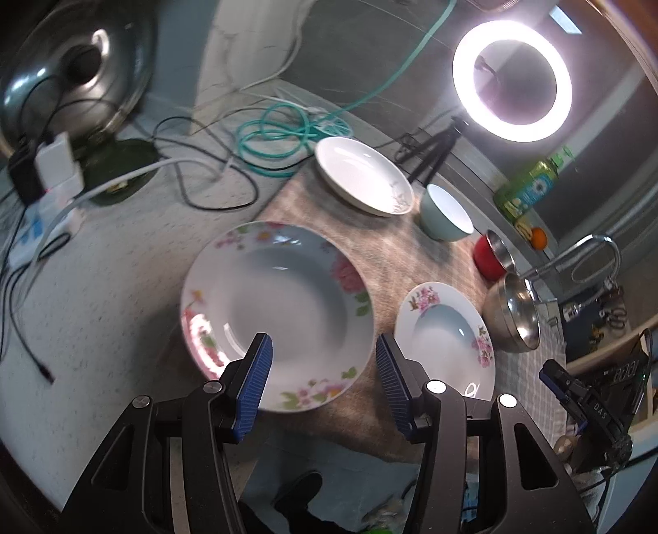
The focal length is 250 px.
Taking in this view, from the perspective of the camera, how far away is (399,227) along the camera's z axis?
0.38 metres

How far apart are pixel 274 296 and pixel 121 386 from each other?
0.610ft

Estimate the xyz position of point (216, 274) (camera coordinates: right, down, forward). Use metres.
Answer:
(-0.096, 0.002, 0.211)

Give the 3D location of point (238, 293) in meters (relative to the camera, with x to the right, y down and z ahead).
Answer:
(-0.081, 0.020, 0.230)

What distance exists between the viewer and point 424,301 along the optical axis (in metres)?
0.30

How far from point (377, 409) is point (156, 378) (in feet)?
0.73

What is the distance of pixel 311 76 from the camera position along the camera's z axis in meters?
0.47

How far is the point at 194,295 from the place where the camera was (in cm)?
18.7

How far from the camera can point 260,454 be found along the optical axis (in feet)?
0.62

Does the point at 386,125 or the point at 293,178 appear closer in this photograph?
the point at 293,178

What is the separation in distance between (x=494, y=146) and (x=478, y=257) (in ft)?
1.28

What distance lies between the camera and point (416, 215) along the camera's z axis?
0.42m

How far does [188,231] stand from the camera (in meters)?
0.27

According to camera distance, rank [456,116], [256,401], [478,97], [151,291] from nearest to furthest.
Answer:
1. [256,401]
2. [151,291]
3. [478,97]
4. [456,116]

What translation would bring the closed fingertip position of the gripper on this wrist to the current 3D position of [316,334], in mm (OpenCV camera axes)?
(-8, 26, 115)

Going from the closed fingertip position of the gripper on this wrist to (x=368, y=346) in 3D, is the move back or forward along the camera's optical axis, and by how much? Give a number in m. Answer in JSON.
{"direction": "forward", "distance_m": 0.096}

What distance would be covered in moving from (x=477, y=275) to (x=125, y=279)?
1.808 ft

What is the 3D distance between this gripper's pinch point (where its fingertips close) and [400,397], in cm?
6.0

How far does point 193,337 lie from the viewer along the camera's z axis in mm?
170

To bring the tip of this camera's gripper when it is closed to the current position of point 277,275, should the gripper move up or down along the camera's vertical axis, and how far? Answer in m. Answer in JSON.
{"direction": "up", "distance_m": 0.032}

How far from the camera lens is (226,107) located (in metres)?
0.38

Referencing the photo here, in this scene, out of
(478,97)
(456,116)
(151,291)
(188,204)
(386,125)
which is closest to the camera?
(151,291)

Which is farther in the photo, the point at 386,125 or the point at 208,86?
the point at 386,125

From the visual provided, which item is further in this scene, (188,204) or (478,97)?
(478,97)

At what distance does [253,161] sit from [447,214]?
323mm

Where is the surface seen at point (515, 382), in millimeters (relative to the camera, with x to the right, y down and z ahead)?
(366, 210, 347)

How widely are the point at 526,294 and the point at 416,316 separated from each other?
287 mm
